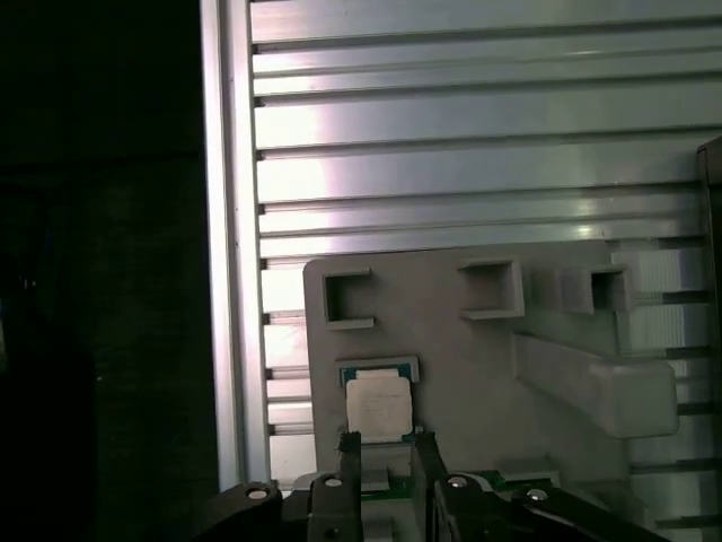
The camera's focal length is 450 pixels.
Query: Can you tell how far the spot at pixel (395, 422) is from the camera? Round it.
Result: 12 inches
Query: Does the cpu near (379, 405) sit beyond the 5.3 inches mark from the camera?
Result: yes
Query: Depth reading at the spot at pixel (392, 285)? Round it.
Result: 12 inches
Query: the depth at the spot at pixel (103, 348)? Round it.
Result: 46 inches
